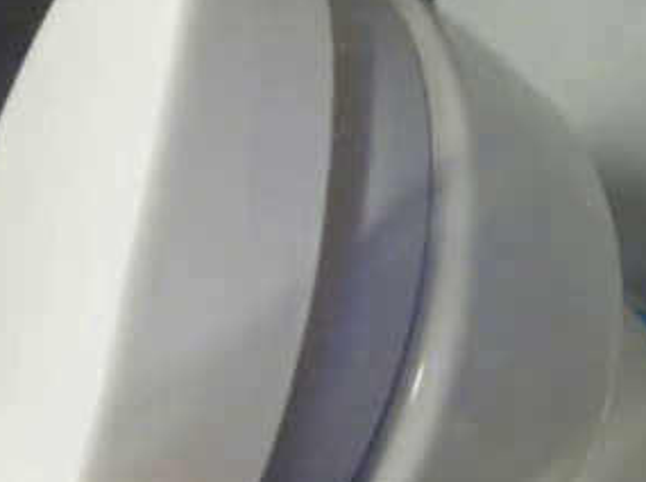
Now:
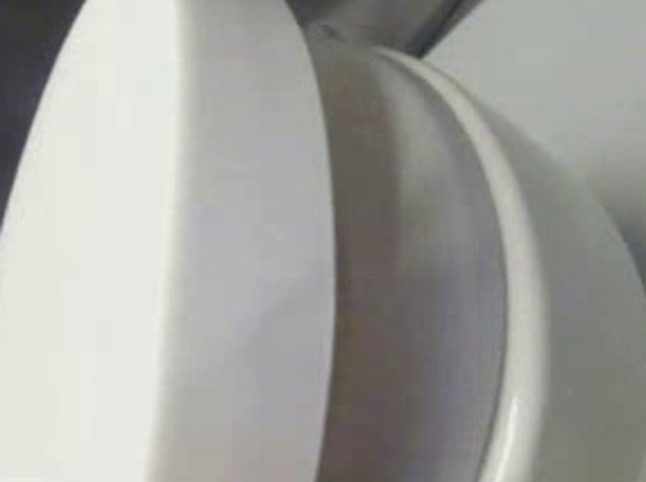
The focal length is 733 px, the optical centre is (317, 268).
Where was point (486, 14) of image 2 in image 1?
out of view
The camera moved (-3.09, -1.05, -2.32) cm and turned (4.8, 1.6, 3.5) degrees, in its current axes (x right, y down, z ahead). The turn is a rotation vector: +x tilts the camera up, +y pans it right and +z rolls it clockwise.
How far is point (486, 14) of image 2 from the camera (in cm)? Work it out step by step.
Same point in image 1: out of view, so can't triangulate
Depth ~ 85.2 cm
